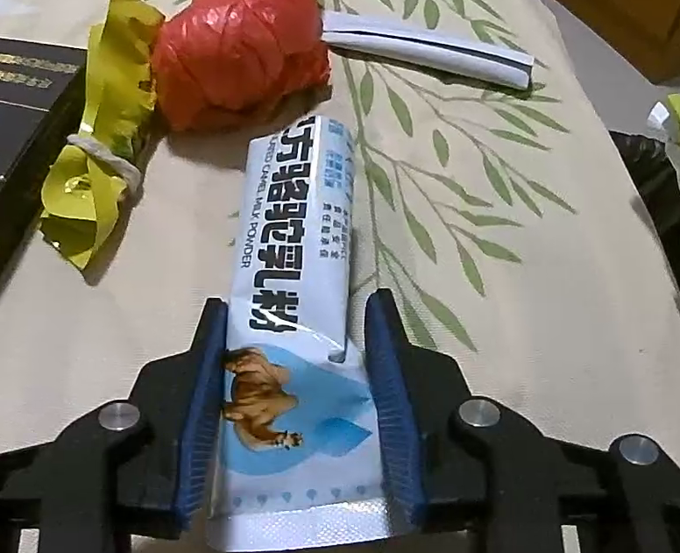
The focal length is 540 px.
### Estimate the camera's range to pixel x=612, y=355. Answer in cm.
about 14 centimetres

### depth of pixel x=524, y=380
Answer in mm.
about 136 millimetres

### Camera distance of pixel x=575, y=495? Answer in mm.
about 69 millimetres

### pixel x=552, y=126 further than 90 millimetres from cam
yes

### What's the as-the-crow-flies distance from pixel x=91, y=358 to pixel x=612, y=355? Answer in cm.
about 14 centimetres

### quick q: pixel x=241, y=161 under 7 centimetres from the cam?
no

